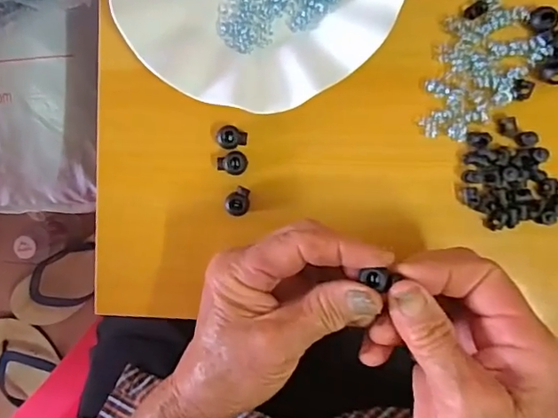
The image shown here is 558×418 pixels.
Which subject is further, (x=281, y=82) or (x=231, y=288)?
(x=281, y=82)

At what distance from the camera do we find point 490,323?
283 mm

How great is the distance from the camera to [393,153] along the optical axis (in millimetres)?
354

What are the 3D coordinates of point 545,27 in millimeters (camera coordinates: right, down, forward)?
(154, -111, 346)

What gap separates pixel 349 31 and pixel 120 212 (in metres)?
0.19

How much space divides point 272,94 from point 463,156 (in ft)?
0.41

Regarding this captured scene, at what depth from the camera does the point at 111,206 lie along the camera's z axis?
0.34 meters

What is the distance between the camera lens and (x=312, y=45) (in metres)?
0.33

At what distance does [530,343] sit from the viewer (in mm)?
270

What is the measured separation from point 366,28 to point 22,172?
321 mm

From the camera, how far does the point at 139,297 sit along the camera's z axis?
1.136 feet

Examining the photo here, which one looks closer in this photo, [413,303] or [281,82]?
[413,303]

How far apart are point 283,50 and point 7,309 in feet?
2.39

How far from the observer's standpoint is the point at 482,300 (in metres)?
0.29

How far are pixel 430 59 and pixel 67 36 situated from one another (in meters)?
0.29

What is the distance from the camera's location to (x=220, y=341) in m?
0.28

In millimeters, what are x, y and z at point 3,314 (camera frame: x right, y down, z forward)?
(-458, 179, 808)

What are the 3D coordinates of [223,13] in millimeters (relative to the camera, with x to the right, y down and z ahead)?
(-37, -129, 331)

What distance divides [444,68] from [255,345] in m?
0.21

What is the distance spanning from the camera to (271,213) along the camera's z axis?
34.9 centimetres
